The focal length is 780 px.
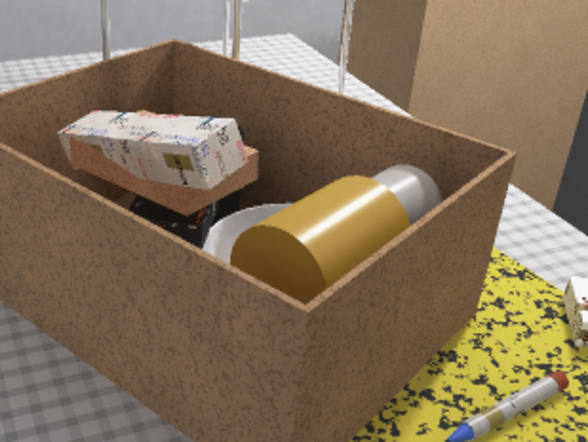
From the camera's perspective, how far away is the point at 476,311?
766 mm

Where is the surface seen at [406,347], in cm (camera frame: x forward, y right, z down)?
(63.7, 8.7, 10.0)

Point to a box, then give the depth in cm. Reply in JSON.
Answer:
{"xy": [162, 145], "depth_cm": 61.1}

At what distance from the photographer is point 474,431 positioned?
2.026ft

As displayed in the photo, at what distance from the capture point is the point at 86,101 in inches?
31.00

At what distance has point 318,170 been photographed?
31.85 inches

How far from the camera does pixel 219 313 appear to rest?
516 mm

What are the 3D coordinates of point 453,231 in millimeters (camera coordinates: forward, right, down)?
(624, 122, 8)

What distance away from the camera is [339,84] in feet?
3.759

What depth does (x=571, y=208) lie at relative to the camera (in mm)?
2590

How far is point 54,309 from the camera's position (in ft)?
2.142
